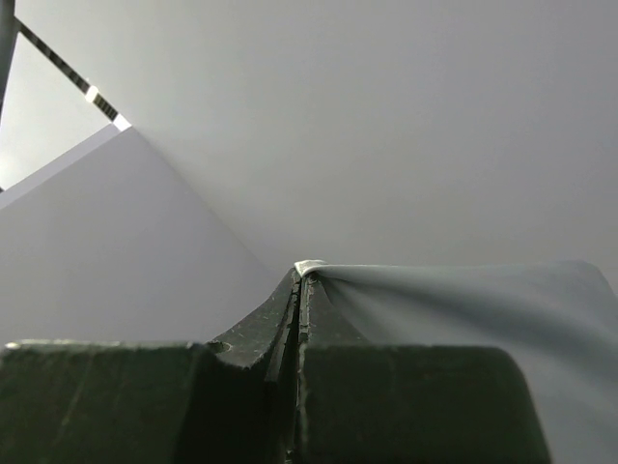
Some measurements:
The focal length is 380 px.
From the camera, how far is the surface at <585, 244>?
0.571 m.
If I'm looking through this camera, how far away is the surface at <489, 62>?
0.469 m.
Estimate depth: the surface at <114, 114>.
1.008 m.
